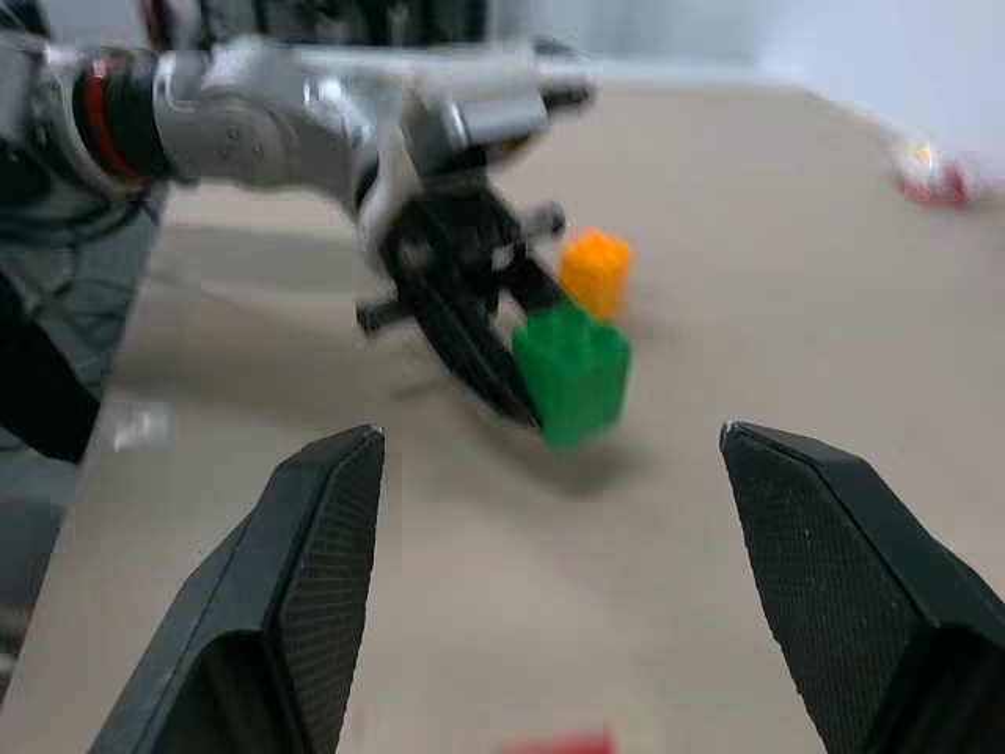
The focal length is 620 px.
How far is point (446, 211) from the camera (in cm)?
25.7
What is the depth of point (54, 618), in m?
0.199
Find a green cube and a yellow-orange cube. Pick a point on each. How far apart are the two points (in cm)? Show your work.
Green cube: at (573, 360), depth ≈ 23.4 cm
Yellow-orange cube: at (594, 263), depth ≈ 33.1 cm
Gap in the image plane ≈ 5.9 cm
Depth gap = 33.1 - 23.4 = 9.7 cm
Distance = sqrt(gap in the image plane^2 + depth gap^2) = sqrt(5.9^2 + 9.7^2) = 11.4 cm
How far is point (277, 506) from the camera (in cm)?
7.2
